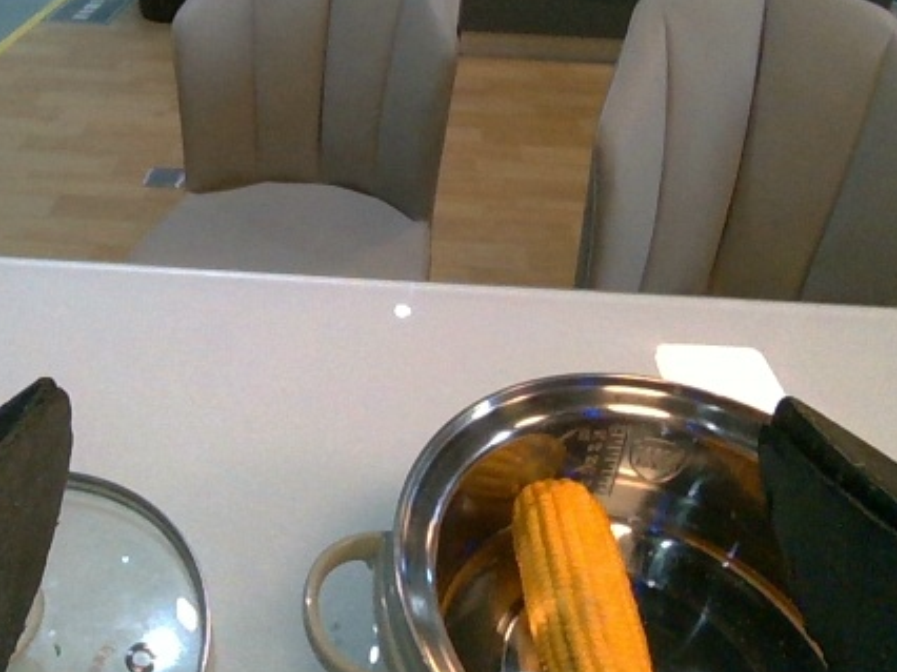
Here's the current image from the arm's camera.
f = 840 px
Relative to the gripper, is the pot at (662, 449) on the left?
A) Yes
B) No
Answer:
B
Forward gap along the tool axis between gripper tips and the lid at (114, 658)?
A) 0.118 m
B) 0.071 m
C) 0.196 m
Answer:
C
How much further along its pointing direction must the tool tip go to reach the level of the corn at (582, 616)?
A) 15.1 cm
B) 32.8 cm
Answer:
A
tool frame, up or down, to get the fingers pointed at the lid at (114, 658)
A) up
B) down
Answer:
B
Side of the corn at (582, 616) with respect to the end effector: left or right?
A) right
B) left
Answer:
A
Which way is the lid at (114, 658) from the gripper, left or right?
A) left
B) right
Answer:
A
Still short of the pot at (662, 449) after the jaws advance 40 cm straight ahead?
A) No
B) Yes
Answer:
A
